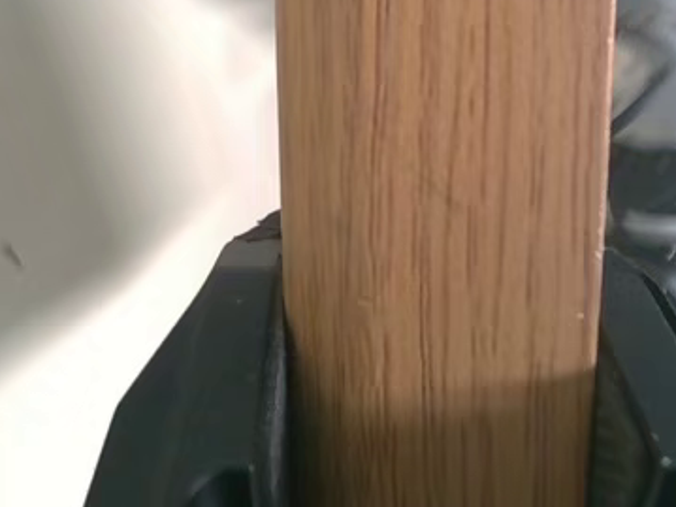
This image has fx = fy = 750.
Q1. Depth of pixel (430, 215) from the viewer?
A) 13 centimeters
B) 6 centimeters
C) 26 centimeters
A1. B)

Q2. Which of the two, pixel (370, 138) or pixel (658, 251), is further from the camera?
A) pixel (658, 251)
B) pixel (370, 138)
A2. A)

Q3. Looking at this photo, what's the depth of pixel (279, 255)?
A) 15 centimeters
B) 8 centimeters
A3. B)

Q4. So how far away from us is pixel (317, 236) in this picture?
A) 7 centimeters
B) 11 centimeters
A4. A)

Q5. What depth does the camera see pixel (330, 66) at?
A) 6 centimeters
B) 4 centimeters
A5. A)

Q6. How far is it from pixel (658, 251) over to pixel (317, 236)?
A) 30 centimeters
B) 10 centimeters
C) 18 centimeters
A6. A)

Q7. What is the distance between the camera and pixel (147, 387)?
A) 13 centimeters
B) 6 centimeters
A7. B)

